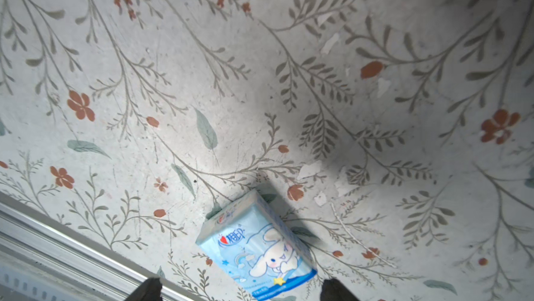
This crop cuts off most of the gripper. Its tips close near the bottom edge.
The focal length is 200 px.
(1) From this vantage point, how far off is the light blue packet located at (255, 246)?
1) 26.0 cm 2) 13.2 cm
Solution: 2
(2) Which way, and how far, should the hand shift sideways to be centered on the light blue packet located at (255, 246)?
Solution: right: 0.7 cm
